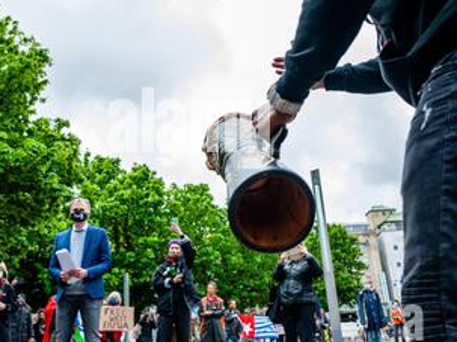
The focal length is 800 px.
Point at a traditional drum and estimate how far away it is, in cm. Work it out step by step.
Position in the image: (258, 186)
Endpoints: (220, 118), (293, 246)
Span in the image = sqrt((293 - 220)^2 + (246 - 118)^2) = 147 px
Actual span ≈ 38.0 cm
Depth = focal length * actual span / span in the image = 800 * 38.0 / 147 = 206.8 cm
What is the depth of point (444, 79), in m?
1.938
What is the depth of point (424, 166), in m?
1.918
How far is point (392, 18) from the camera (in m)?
2.043
